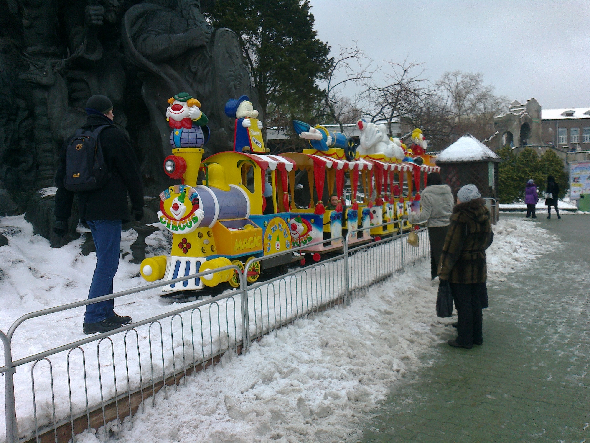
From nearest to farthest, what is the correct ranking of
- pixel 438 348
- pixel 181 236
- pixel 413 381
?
1. pixel 413 381
2. pixel 438 348
3. pixel 181 236

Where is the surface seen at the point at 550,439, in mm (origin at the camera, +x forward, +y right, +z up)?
(3350, 1834, -1564)

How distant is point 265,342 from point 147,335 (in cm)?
112

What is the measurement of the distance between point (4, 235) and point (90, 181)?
5.01 metres

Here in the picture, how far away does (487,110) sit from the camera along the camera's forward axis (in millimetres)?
50031

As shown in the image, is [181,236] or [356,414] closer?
[356,414]

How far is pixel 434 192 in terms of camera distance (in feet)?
23.8

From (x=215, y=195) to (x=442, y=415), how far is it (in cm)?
388

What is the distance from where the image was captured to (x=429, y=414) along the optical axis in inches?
147

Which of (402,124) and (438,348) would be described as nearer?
(438,348)

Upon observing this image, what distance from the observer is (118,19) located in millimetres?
10156

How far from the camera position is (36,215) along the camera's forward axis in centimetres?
856

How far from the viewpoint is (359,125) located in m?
11.1

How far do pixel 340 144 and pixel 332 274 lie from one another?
4.32 metres

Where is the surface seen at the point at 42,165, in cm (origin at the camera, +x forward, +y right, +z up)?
(942, -510, 113)

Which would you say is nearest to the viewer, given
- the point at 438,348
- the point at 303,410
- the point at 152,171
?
the point at 303,410

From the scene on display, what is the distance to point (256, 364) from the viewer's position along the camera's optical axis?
4109mm

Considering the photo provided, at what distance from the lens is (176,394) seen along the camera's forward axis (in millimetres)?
3539

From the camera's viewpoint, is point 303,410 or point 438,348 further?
point 438,348

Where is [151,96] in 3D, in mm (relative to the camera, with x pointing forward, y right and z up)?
(10164, -3141, 2729)

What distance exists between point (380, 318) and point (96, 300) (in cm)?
361

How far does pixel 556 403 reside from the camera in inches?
153

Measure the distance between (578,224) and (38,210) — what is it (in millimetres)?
17593
